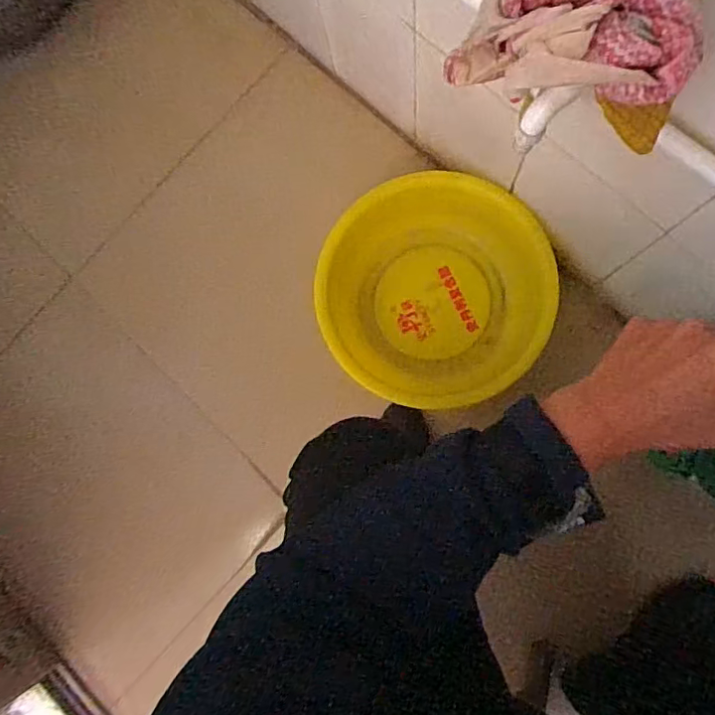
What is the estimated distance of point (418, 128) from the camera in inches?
35.13

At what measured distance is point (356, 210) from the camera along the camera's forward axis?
0.85 m

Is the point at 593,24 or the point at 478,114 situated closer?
the point at 593,24

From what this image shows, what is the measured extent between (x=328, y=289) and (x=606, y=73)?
0.55m

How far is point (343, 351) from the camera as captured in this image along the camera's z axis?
83.7 centimetres

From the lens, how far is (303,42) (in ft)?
3.10

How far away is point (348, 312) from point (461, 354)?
0.640ft

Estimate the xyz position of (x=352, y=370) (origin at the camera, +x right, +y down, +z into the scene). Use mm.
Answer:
(-8, 20, 831)

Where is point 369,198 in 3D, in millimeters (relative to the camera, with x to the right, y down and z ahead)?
(19, -246, 860)

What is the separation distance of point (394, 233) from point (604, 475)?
0.48 metres

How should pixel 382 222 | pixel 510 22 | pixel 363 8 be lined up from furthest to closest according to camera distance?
pixel 382 222 > pixel 363 8 > pixel 510 22

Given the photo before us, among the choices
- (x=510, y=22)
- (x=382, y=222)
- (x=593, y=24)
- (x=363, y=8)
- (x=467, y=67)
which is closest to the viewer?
(x=593, y=24)

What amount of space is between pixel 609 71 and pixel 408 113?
0.60m

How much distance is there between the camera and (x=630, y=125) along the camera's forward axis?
1.300 feet

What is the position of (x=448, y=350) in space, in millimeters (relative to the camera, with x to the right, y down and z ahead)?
(147, -12, 901)

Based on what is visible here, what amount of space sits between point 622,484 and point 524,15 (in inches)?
19.94

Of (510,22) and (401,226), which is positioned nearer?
(510,22)

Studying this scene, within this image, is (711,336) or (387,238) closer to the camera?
(711,336)

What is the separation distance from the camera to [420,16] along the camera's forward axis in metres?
0.66

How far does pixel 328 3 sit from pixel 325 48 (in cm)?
11.2

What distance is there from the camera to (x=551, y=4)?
34.5 cm

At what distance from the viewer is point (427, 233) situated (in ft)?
3.02

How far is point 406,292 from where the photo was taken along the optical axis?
35.72 inches
